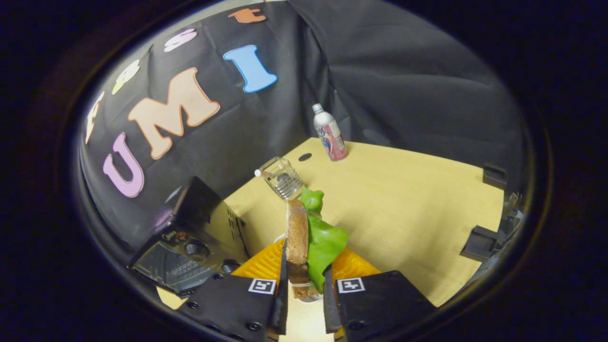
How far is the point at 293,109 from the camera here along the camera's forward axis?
667 mm

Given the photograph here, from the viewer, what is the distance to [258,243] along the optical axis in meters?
0.315

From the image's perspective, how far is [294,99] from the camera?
0.649m

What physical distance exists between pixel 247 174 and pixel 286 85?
51.4 centimetres

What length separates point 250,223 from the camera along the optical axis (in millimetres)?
397

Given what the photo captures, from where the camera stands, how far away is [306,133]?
0.753 meters

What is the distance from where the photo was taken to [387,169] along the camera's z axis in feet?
1.100

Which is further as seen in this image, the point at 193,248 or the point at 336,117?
the point at 336,117

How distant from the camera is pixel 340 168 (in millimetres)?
421

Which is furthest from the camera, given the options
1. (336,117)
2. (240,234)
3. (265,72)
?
(336,117)

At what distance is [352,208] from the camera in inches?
11.46

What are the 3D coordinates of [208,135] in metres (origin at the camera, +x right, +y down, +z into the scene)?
(-0.401, -0.194, 0.519)

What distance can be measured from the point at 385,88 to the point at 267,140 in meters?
0.629

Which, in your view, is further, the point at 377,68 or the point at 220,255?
the point at 377,68

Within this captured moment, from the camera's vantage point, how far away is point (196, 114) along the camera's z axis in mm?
453

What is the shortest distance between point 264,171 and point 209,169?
408 millimetres

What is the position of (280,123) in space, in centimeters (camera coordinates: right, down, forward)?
(-12.6, -28.2, 66.9)

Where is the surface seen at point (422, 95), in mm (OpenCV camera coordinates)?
(484, -392, 423)

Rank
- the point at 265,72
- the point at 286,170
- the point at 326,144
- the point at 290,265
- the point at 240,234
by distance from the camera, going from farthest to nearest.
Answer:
the point at 265,72, the point at 326,144, the point at 286,170, the point at 240,234, the point at 290,265

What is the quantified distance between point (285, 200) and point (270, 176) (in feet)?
0.283

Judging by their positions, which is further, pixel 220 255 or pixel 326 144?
pixel 326 144

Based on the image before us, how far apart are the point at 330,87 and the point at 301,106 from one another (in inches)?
10.49

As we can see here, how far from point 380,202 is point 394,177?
8.2cm
